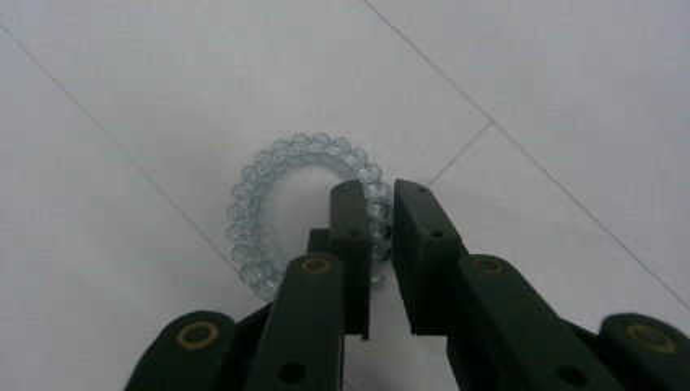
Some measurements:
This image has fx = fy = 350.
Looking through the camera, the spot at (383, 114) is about 115 millimeters away.
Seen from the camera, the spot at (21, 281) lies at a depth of 117 millimeters.
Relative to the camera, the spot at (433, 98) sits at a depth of 115 millimeters.
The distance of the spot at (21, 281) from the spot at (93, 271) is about 24 millimeters.
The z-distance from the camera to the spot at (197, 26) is 118 millimeters.
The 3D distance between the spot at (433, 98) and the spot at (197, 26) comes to 83 millimeters.
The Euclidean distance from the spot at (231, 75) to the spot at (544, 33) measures 104 millimeters.
